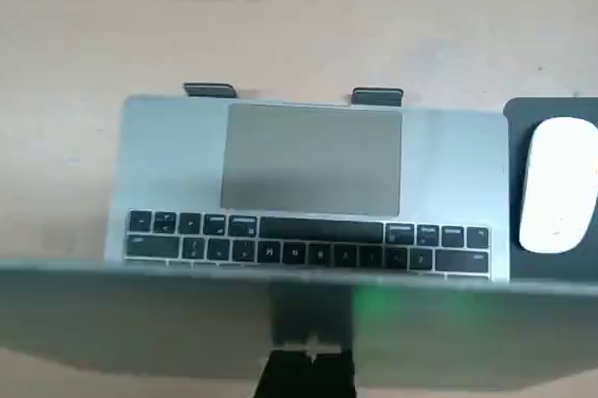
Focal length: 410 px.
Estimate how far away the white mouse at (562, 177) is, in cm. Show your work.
True span ≈ 11.1 cm
Edge pixels: (554, 252), (570, 117)
Apparent span = sqrt((570 - 554)^2 + (252 - 117)^2) = 136 px
Distance = focal length * true span / apparent span = 410 * 11.1 / 136 = 33.5 cm
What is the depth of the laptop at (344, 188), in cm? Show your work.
True span ≈ 30.0 cm
Edge pixels: (115, 178), (507, 196)
Apparent span = sqrt((507 - 115)^2 + (196 - 178)^2) = 392 px
Distance = focal length * true span / apparent span = 410 * 30.0 / 392 = 31.4 cm
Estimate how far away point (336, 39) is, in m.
0.333
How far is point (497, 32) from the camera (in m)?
0.328
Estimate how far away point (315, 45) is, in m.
0.335
